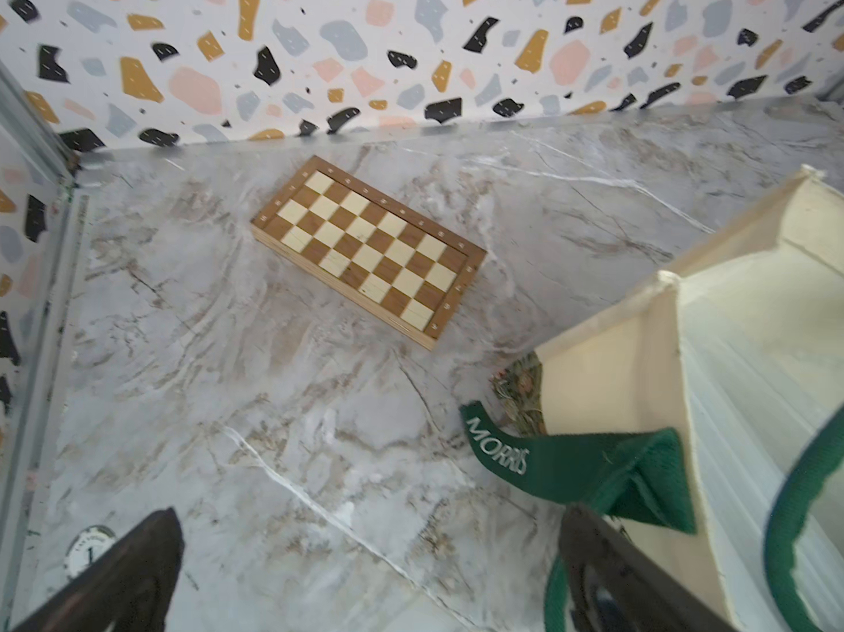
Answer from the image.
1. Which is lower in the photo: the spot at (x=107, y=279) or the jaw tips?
The jaw tips
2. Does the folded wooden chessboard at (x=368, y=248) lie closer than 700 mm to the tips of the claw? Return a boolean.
True
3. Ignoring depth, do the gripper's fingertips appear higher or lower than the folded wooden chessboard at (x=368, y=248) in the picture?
Lower
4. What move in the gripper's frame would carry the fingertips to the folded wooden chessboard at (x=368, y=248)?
Left 2 mm, down 46 mm, forward 336 mm
